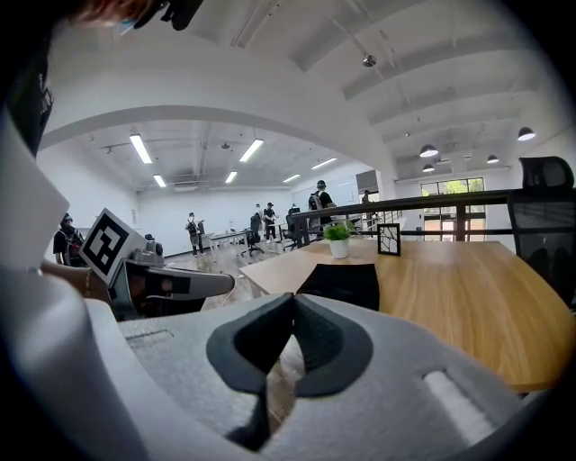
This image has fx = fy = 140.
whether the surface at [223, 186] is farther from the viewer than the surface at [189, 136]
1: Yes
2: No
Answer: 1
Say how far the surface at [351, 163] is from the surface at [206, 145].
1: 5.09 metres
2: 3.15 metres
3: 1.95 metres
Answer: 1
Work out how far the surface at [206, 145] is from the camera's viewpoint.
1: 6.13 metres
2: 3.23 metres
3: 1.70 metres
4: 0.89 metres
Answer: 2
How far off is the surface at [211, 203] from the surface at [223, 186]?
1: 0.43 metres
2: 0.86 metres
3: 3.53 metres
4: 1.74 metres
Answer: 2
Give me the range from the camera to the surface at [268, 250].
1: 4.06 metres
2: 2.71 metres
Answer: 1
